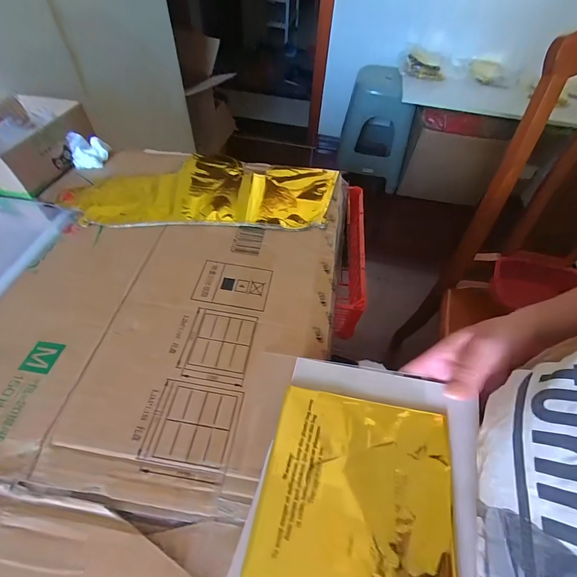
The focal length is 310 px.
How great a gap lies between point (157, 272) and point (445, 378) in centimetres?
34.6

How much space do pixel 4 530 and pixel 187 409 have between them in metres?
0.15

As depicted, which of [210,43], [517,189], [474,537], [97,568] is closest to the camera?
[474,537]

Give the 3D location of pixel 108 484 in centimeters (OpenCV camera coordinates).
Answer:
(-15.2, 16.6, 26.5)

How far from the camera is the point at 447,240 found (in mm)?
1399

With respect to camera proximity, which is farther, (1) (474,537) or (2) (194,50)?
(2) (194,50)

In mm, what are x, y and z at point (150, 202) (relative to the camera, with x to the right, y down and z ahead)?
(-211, -131, 479)

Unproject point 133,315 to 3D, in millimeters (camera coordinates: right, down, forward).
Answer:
(-179, 31, 363)

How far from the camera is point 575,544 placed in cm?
14.1

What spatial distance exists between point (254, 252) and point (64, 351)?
9.66 inches

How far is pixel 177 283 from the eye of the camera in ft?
1.29

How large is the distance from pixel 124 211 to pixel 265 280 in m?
0.25

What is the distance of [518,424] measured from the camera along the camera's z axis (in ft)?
0.62

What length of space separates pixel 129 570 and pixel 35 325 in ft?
0.87

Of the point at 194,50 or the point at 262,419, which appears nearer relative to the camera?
the point at 262,419

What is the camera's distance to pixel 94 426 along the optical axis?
11.44 inches

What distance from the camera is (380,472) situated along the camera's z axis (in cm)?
24.1

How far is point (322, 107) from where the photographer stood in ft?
7.22

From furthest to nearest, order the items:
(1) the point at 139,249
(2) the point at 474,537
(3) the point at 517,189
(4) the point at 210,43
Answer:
(4) the point at 210,43, (3) the point at 517,189, (1) the point at 139,249, (2) the point at 474,537

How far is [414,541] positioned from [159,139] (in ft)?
5.36

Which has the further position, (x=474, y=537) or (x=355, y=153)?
(x=355, y=153)

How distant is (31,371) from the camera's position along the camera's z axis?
320 mm

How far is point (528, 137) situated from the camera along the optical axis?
686 mm
